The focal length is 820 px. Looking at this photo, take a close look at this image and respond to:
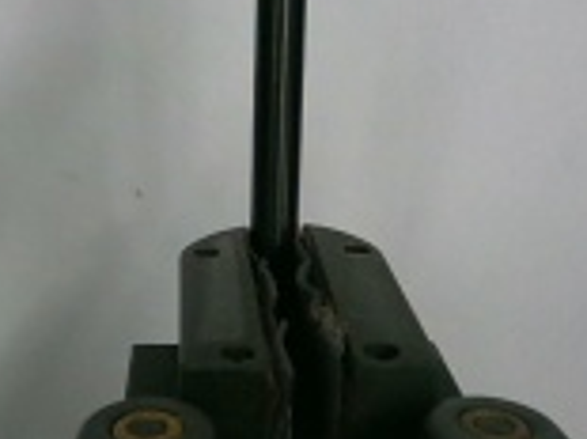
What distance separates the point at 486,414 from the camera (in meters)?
0.07

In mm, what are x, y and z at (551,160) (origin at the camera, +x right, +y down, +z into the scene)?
(50, -11, 171)

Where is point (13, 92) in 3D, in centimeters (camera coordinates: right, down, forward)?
(-5.5, -2.5, 15.8)

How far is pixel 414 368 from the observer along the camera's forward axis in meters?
0.08

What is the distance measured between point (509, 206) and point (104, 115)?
0.268ft

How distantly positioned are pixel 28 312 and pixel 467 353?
8.5 cm

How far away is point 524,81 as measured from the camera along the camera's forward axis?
0.17 m

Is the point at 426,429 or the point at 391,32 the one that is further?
the point at 391,32

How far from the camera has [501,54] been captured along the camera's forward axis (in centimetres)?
17.3

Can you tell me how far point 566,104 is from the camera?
0.17 m

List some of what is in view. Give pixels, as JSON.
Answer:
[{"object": "rod", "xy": [274, 62]}]

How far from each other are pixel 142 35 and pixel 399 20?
0.05 meters

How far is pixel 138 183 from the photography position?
15.9 cm

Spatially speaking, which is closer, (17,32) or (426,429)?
(426,429)

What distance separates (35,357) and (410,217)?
0.255ft

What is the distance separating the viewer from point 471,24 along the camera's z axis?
17.3cm

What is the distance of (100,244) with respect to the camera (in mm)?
156
